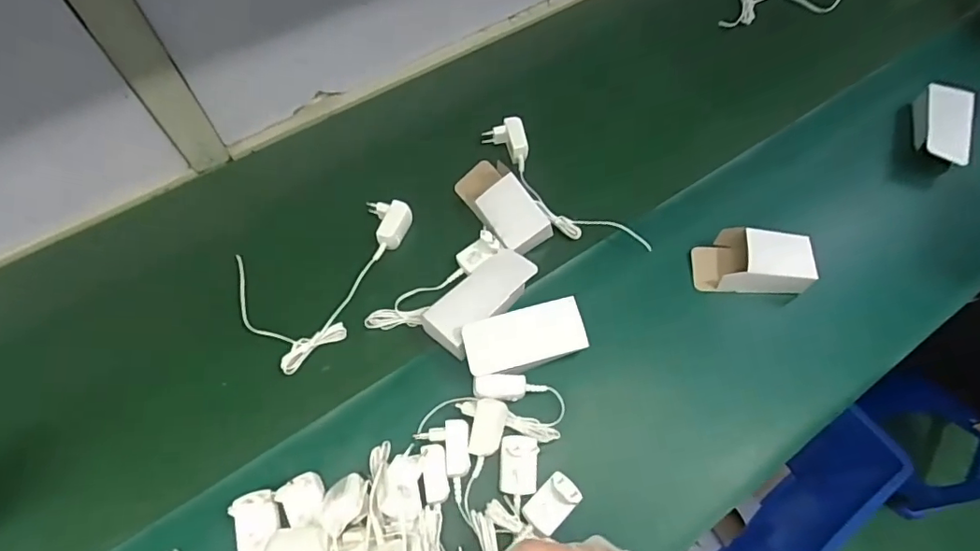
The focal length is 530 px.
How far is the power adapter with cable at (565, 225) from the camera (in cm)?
75.5
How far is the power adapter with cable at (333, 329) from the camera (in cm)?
68.6
